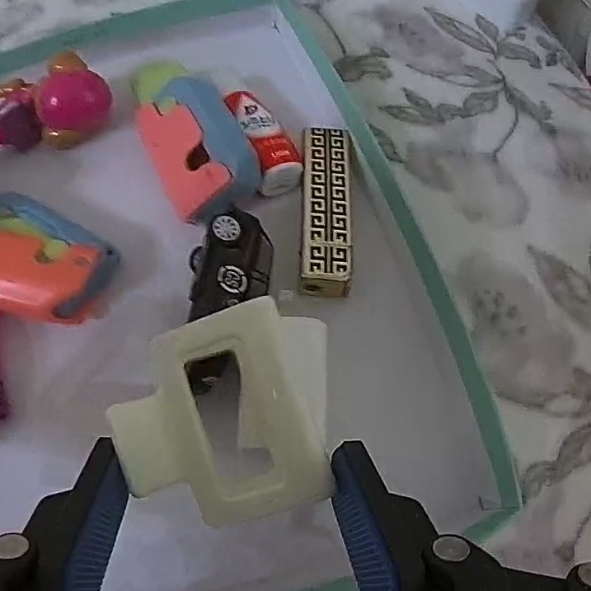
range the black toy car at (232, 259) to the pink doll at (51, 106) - 12.5 centimeters
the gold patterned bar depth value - 20.3 centimeters
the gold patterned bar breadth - 2.1 centimeters
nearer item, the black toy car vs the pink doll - the black toy car
